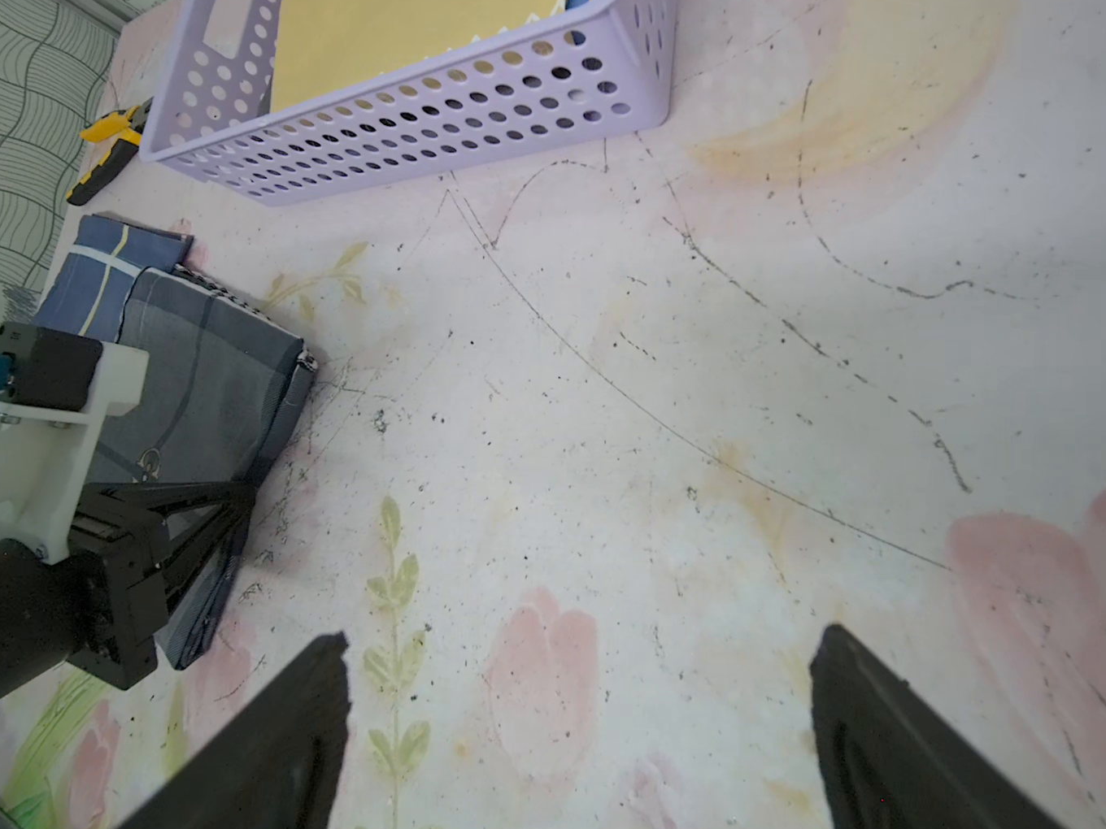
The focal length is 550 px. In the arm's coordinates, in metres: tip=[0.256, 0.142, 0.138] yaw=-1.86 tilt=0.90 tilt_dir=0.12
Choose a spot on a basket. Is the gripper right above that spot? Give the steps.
Basket: pixel (572, 80)
Going straight down, the gripper lands at: (732, 608)
Gap right in the image ≈ -0.039 m
Gap up in the image ≈ 0.198 m
Image right, in the arm's axes = (cos(yaw), sin(yaw)) = (cos(-1.86), sin(-1.86)) = (-0.285, -0.958)
Image up, in the arm's axes = (-sin(yaw), cos(yaw)) = (0.958, -0.285)
Move = gap right × image right + gap up × image up = -0.039 × (-0.285, -0.958) + 0.198 × (0.958, -0.285) = (0.201, -0.019) m
New position = tip + move = (0.256, 0.142) + (0.201, -0.019) = (0.457, 0.123) m
Distance to move = √(0.201² + (-0.019)²) = 0.202 m
Lined up (within 0.02 m)? 0.202 ≥ 0.02, so no
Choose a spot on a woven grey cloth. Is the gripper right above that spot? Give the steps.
Woven grey cloth: pixel (231, 371)
Going straight down, the gripper lands at: (732, 608)
Gap right in the image ≈ -0.318 m
Gap up in the image ≈ 0.126 m
Image right, in the arm's axes = (cos(yaw), sin(yaw)) = (cos(-1.86), sin(-1.86)) = (-0.285, -0.958)
Image up, in the arm's axes = (-sin(yaw), cos(yaw)) = (0.958, -0.285)
Move = gap right × image right + gap up × image up = -0.318 × (-0.285, -0.958) + 0.126 × (0.958, -0.285) = (0.211, 0.269) m
New position = tip + move = (0.256, 0.142) + (0.211, 0.269) = (0.467, 0.411) m
Distance to move = √(0.211² + 0.269²) = 0.342 m
Lined up (within 0.02 m)? 0.342 ≥ 0.02, so no
